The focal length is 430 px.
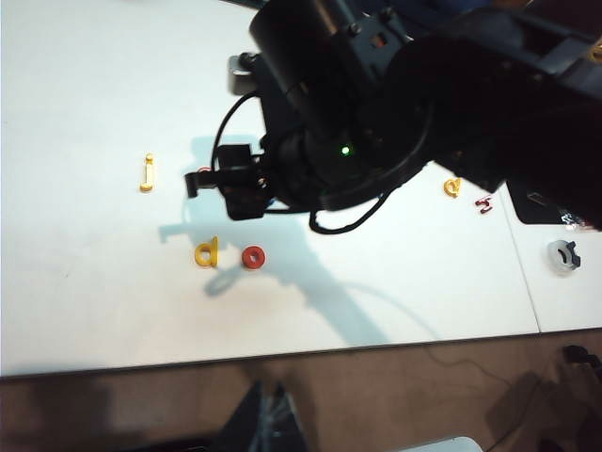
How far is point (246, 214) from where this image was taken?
33.4 cm

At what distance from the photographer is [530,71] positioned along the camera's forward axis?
0.509 feet

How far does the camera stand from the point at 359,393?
1229mm

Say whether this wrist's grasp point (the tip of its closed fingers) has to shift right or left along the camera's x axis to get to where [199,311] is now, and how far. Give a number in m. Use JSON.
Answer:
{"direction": "left", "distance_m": 0.099}

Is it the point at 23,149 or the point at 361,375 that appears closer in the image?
the point at 23,149

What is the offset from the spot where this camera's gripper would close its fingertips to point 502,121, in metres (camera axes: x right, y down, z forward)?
(0.083, -0.078, 0.068)

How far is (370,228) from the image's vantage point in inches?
21.22

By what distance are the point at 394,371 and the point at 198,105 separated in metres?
1.054

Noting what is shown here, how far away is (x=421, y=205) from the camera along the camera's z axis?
58.6 centimetres

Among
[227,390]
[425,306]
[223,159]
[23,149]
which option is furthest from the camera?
[227,390]

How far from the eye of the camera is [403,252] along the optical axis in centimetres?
54.5

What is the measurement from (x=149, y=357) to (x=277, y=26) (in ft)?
1.020

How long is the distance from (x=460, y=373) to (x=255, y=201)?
127.9 cm

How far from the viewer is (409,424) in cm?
125.8

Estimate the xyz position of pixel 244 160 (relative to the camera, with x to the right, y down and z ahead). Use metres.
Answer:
(-0.050, -0.051, 0.328)

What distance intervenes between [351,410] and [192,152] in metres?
0.968

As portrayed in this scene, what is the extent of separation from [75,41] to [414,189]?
1.473 feet

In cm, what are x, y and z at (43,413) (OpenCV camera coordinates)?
(-54.3, 38.2, 87.4)

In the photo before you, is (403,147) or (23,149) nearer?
(403,147)

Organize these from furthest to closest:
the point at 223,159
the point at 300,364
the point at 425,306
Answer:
1. the point at 300,364
2. the point at 425,306
3. the point at 223,159

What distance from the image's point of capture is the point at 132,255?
41.8 cm

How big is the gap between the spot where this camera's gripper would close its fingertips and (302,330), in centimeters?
36.9

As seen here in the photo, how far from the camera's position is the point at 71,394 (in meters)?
0.903

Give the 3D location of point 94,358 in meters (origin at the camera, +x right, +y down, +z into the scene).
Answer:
(-0.188, 0.115, 0.376)

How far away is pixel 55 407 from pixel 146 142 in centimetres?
71.6

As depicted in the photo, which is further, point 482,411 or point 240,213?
point 482,411

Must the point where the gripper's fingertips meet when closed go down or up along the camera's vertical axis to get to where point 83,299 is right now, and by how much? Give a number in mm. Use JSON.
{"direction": "down", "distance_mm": 28}
